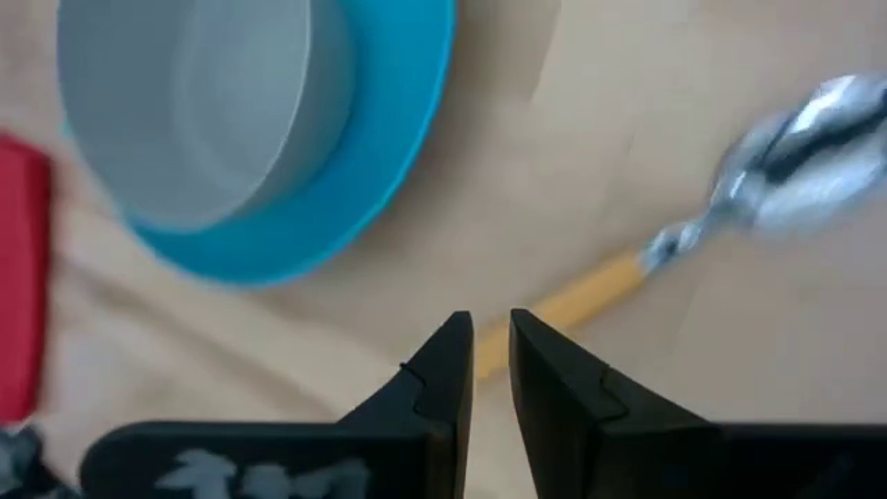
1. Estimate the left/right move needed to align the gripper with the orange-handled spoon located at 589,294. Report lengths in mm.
Best guess: 51 mm to the right.
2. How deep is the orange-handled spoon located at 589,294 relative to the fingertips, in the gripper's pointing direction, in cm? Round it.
I'd say 8 cm.
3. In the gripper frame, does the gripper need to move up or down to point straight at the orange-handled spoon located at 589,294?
Shift down.
